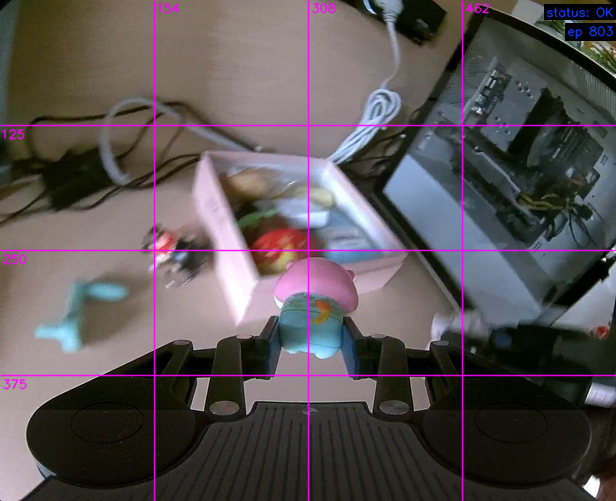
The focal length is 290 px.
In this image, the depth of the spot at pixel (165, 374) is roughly seven centimetres.
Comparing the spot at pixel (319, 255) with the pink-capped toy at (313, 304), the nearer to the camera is the pink-capped toy at (313, 304).
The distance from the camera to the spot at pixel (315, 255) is twenty-eight centimetres.
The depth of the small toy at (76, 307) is nineteen centimetres.
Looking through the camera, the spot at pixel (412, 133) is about forty-two centimetres away.
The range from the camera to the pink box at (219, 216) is twenty-seven centimetres.
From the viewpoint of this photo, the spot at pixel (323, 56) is thirty-five centimetres away.
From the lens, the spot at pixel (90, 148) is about thirty centimetres away.
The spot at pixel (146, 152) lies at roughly thirty-five centimetres from the camera.
